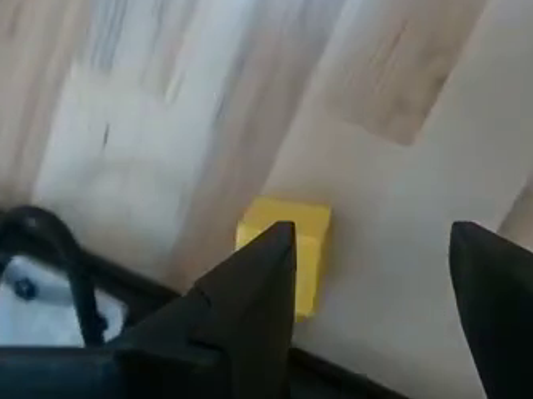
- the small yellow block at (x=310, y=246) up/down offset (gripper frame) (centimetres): down 3.6
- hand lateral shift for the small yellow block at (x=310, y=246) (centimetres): left 1.4
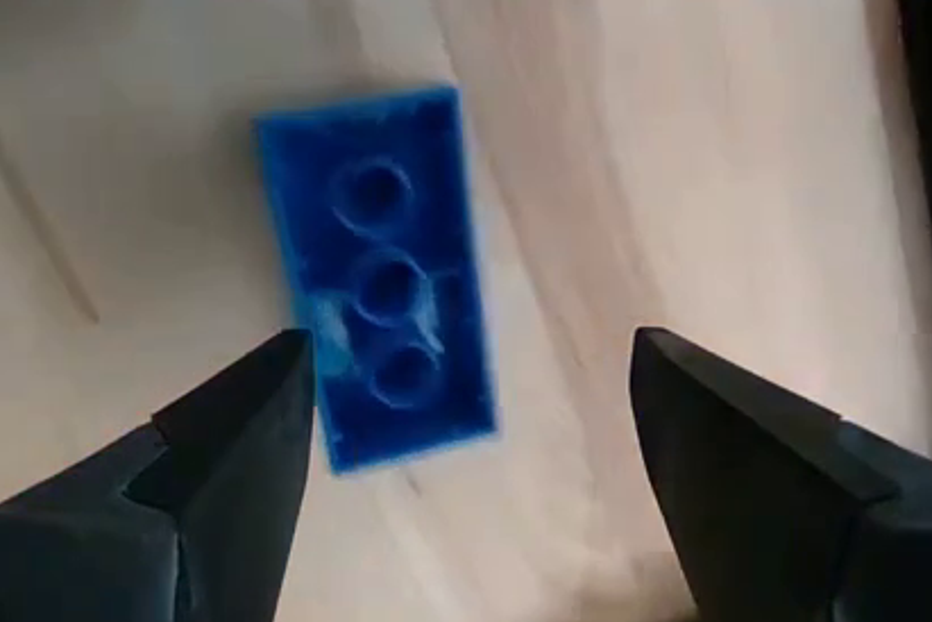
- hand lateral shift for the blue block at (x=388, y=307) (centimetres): left 1.2
